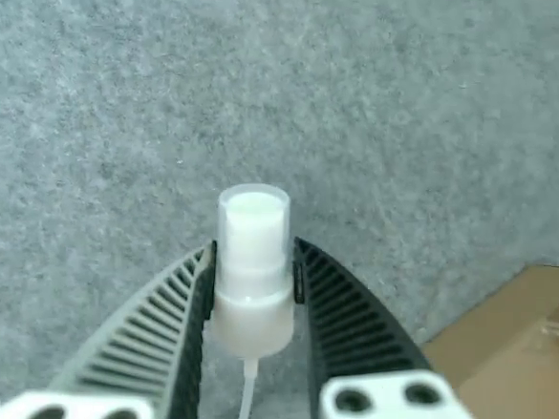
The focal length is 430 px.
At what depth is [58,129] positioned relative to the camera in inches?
8.30

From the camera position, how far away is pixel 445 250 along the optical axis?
11.45 inches

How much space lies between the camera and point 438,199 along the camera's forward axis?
11.44 inches

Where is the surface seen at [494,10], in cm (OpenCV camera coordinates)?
(15.3, -14.3, 31.0)

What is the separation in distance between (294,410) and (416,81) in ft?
0.718

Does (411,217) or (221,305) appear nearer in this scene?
(221,305)

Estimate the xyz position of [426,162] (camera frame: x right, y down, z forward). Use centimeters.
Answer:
(9.8, -3.1, 28.9)

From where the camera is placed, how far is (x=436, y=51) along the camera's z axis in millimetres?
291

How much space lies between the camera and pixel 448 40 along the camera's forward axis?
29.5cm

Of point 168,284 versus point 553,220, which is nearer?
point 168,284

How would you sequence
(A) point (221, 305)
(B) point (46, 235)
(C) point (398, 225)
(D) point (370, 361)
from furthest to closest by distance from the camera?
(C) point (398, 225) → (B) point (46, 235) → (A) point (221, 305) → (D) point (370, 361)

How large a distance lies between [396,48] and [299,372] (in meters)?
0.211

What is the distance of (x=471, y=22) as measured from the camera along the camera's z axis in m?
0.302

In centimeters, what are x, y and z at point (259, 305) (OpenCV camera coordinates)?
(-0.6, 2.7, 11.9)

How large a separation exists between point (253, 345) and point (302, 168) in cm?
14.8

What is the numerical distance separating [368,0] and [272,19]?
0.068m

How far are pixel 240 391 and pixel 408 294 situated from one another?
0.123m

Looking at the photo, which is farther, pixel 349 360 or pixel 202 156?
pixel 202 156

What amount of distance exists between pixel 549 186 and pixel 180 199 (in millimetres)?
270

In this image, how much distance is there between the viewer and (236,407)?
235 mm

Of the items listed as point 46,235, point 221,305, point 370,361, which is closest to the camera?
point 370,361

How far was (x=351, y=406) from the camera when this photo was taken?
0.077 meters

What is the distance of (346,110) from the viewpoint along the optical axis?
0.268 m
